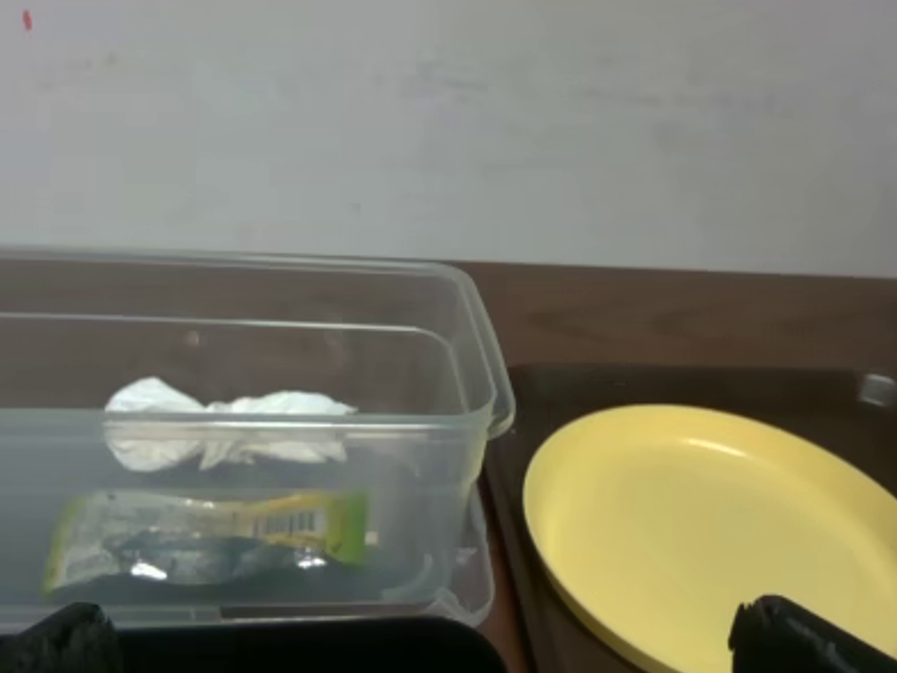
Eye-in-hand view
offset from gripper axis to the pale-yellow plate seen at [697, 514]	Right 13 centimeters and down 15 centimeters
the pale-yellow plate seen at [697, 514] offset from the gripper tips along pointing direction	22 centimeters
